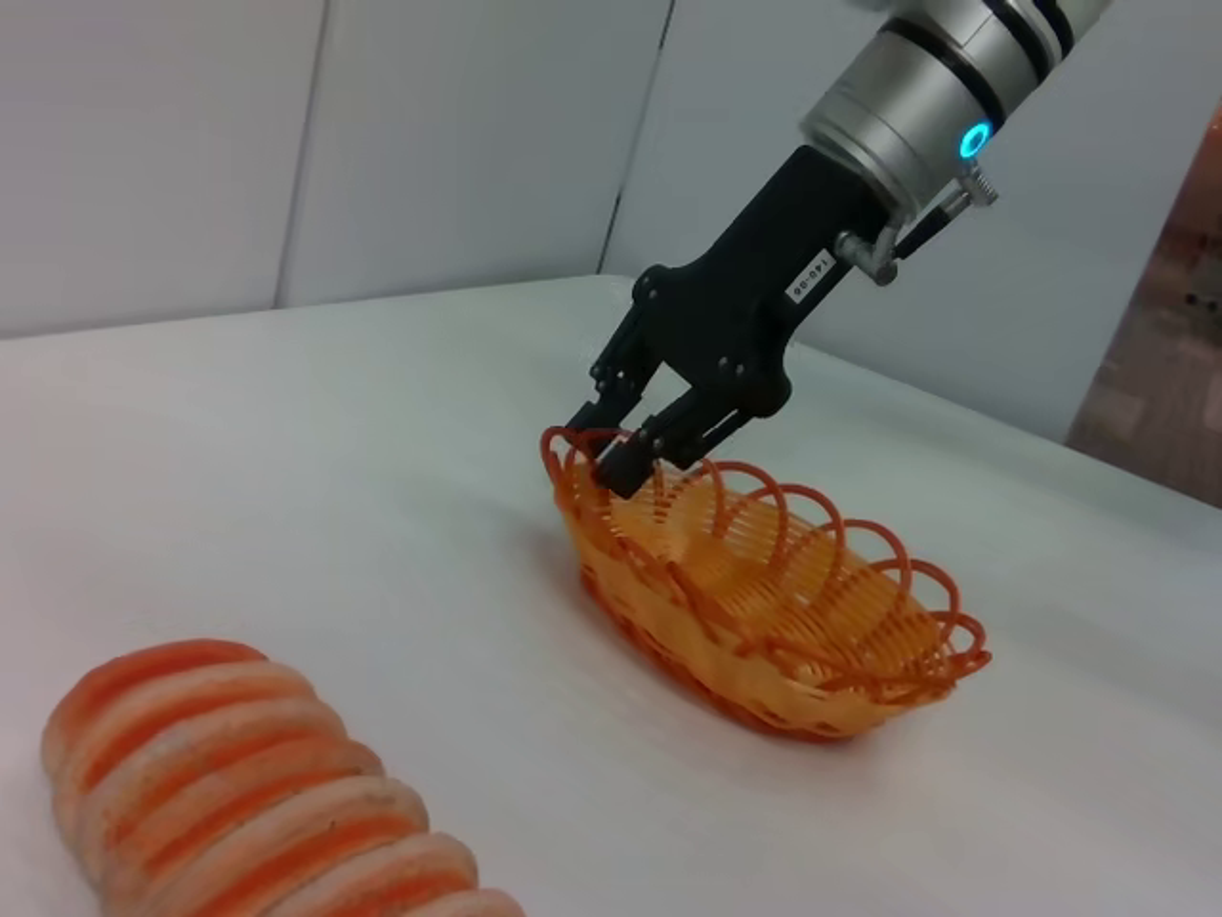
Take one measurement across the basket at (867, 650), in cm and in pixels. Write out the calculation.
Actual size: about 14.9 cm
Opposite edges: (554, 484), (945, 697)
Size in pixels = sqrt((945 - 554)^2 + (697 - 484)^2) = 445 px
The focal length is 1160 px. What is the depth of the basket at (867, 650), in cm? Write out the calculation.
Depth = focal length * actual size / size in pixels = 1160 * 14.9 / 445 = 38.8 cm
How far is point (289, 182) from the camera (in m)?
0.591
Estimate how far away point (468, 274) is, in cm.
76.7
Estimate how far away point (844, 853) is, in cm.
31.9
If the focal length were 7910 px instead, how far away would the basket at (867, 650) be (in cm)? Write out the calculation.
Depth = focal length * actual size / size in pixels = 7910 * 14.9 / 445 = 264.9 cm
